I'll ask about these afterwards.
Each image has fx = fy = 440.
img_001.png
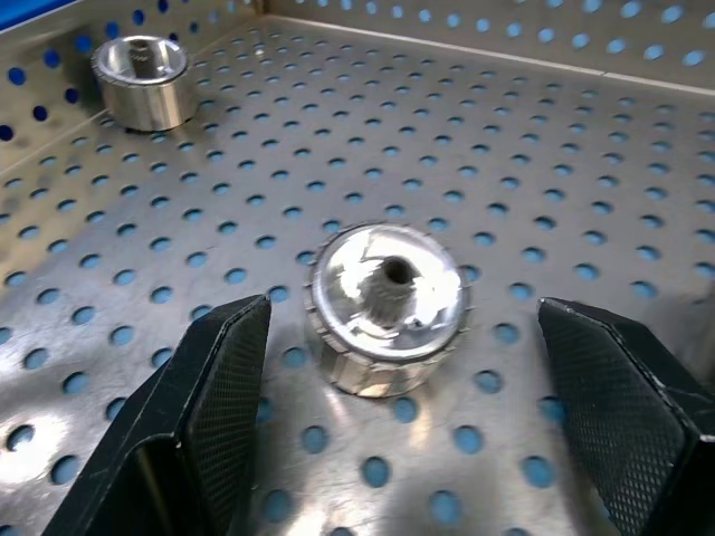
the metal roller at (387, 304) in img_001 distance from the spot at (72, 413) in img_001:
7.9 centimeters
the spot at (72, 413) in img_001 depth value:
10.4 centimeters
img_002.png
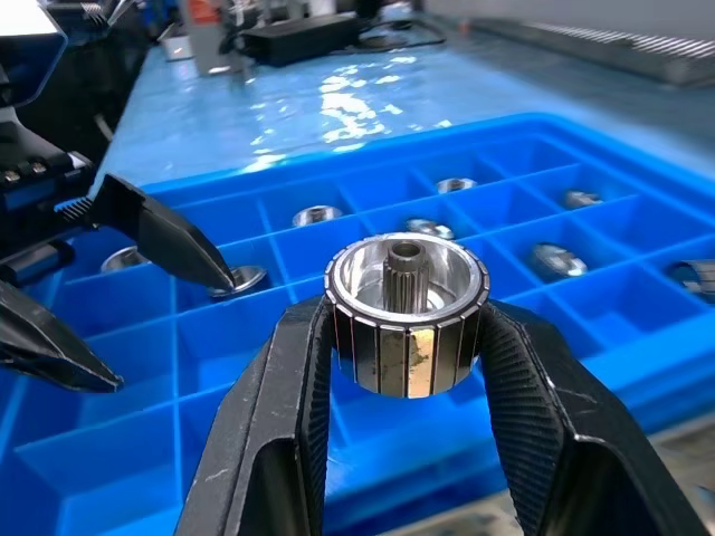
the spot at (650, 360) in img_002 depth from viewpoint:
14.5 centimeters
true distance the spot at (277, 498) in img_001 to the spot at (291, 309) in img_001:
4.8 centimeters
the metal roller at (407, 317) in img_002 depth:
8.5 centimeters
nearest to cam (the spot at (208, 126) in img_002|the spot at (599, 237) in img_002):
the spot at (599, 237) in img_002
